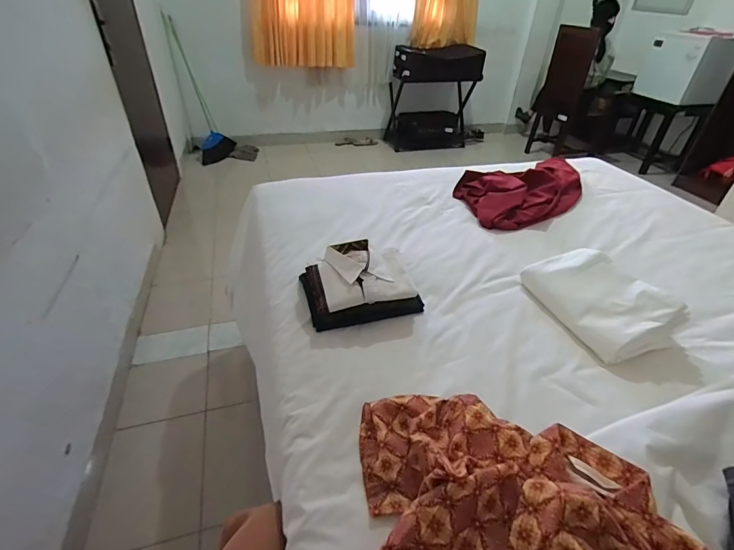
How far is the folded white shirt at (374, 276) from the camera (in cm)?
86.1
